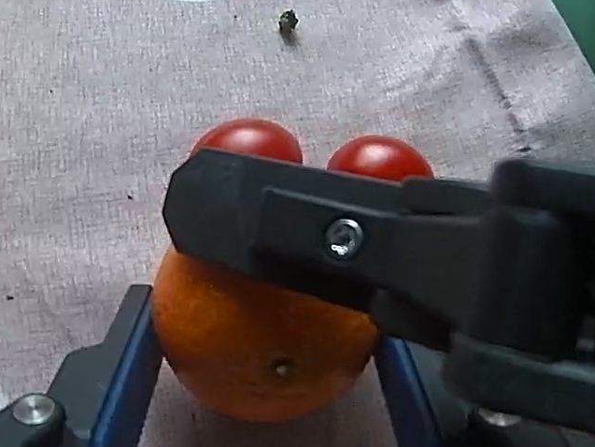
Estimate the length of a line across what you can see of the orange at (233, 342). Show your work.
Actual span ≈ 3.9 cm
Edge pixels: (151, 315), (352, 383)
Span in the image = √((352 - 151)² + (383 - 315)²) = 212 px
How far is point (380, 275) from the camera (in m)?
0.063
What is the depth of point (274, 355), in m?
0.091
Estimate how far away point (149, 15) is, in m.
0.175
